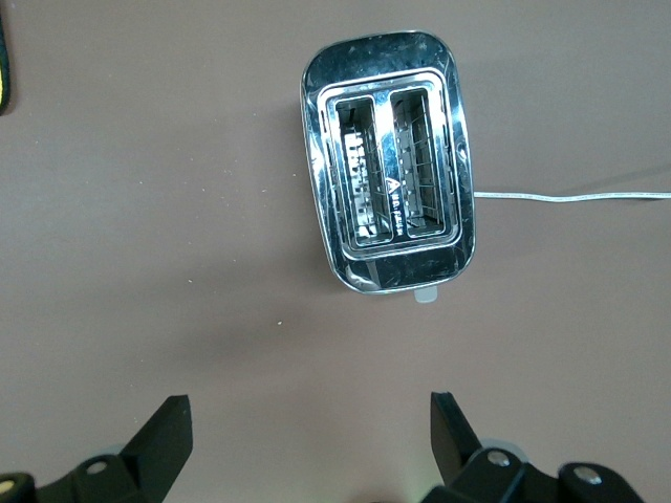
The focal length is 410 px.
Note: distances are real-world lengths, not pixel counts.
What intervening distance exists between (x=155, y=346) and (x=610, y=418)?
714mm

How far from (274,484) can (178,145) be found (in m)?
0.544

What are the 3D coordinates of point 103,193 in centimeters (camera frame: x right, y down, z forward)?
(-33.4, -8.5, 57.3)

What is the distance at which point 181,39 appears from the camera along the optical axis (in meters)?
0.540

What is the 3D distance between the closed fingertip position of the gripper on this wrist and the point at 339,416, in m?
0.507

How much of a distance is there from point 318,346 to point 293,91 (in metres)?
0.367

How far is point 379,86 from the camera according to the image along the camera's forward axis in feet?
1.232

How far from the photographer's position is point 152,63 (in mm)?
545

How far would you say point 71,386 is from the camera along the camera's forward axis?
62.0cm

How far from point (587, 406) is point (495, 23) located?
0.581 m

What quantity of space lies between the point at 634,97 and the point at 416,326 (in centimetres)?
43.6

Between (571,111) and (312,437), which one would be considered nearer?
(571,111)

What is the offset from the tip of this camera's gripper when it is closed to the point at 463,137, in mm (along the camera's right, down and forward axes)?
(131, -170, 224)

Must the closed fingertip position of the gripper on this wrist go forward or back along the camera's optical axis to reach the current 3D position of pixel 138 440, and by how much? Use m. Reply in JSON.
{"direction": "back", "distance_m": 0.046}

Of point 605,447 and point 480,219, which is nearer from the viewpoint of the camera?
point 480,219

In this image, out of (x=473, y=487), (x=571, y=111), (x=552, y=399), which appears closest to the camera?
(x=473, y=487)

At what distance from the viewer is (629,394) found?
2.045 ft

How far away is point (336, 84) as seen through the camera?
375 mm

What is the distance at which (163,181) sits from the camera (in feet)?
1.872

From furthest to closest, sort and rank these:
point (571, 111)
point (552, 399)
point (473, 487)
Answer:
point (552, 399), point (571, 111), point (473, 487)

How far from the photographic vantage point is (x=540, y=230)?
1.905 ft

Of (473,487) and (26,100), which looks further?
(26,100)

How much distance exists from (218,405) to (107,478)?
0.573 metres

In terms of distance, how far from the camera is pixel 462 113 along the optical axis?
1.257ft

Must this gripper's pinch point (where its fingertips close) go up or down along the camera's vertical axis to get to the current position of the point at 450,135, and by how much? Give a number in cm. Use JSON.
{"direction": "up", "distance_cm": 17.2}

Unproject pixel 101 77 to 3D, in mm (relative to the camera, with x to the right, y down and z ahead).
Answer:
(-323, -241, 548)

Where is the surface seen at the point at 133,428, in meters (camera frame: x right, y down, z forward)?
(-0.319, 0.273, 0.628)
